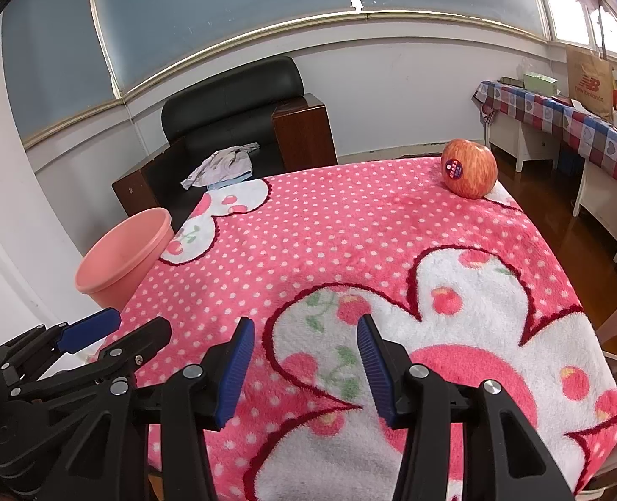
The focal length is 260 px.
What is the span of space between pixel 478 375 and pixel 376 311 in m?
0.10

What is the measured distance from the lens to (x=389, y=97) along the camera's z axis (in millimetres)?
1344

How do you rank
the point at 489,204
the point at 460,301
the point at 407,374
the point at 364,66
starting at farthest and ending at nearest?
the point at 364,66 > the point at 489,204 > the point at 460,301 > the point at 407,374

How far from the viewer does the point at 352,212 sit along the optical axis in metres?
0.33

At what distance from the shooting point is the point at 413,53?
114.0cm

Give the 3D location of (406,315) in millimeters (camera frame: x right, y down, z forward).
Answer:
(79, 52, 196)

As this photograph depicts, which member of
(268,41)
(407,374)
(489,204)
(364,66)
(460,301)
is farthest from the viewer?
(364,66)

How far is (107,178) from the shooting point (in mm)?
1134

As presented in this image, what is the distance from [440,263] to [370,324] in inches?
6.14

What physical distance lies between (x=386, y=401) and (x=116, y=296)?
39.5 cm

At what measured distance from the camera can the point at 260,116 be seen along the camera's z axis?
3.882ft

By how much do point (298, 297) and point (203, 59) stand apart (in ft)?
5.11

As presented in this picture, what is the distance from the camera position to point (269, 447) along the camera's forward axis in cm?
13.1

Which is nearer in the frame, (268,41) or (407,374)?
(407,374)

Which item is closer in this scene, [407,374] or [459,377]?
[407,374]

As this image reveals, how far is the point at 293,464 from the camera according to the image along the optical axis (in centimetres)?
11.8

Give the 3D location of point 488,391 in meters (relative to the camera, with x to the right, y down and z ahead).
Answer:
(0.059, 0.045, 0.060)

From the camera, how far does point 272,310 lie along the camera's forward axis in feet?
0.76

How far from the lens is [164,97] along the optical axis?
1.23 m

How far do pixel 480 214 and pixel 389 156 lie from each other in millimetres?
1487

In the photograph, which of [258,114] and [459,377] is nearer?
[459,377]

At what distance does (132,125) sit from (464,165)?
1883mm

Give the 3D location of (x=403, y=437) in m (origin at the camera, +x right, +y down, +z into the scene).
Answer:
(0.059, 0.114, 0.121)
